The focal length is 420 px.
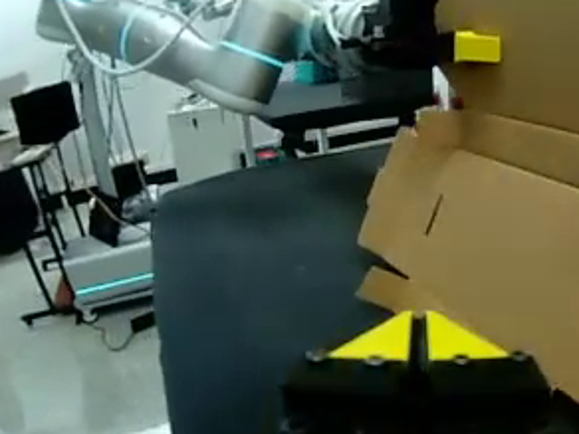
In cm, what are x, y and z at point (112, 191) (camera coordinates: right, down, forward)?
(-86.7, -9.1, 187.8)

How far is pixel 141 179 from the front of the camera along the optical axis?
6.361 feet

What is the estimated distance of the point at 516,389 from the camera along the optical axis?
0.213ft

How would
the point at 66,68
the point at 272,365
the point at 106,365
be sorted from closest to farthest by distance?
the point at 272,365, the point at 106,365, the point at 66,68

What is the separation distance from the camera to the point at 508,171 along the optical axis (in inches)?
12.35

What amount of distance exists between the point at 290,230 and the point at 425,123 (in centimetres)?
28.1

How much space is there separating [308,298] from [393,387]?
0.386 meters

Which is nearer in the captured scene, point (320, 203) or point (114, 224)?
point (320, 203)

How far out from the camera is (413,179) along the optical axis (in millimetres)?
423

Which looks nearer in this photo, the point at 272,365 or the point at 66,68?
the point at 272,365

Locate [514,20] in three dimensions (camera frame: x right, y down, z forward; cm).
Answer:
(17.2, -15.5, 26.5)

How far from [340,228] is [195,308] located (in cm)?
24.2

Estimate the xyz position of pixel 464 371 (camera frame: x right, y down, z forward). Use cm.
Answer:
(3.3, 3.2, 7.4)

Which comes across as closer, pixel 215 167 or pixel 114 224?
pixel 114 224

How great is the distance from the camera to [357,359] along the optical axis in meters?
0.084

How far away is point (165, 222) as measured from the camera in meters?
0.697

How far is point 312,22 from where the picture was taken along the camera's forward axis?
523mm

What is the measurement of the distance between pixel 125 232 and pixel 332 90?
117.9 centimetres

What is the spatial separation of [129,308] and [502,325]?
5.997 ft

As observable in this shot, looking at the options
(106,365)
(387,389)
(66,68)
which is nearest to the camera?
(387,389)

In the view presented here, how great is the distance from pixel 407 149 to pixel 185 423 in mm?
357

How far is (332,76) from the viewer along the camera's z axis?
89.78 inches

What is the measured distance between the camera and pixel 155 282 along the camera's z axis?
529 mm
